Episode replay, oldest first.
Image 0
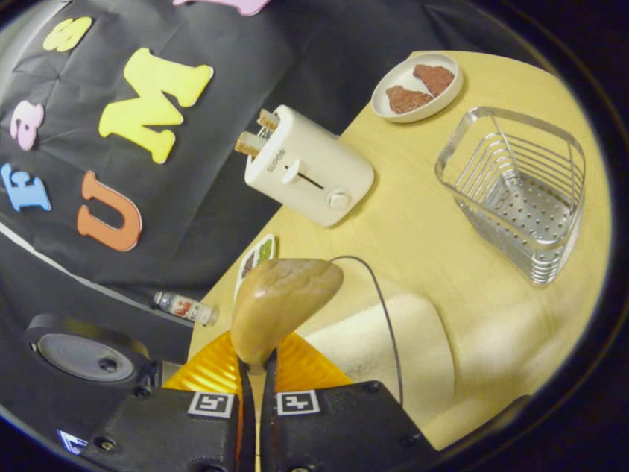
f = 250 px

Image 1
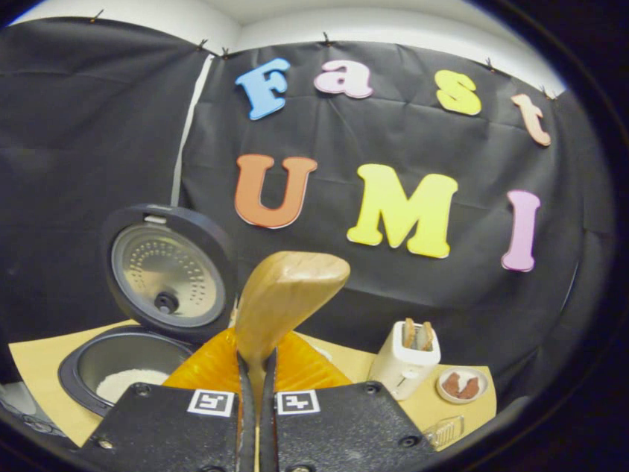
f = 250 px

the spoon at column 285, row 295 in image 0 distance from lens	3.3 inches.
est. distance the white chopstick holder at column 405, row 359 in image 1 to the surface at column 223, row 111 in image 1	49.0 inches.
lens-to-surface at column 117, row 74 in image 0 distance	14.3 inches.
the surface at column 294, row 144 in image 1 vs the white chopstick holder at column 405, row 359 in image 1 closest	The white chopstick holder at column 405, row 359 in image 1.
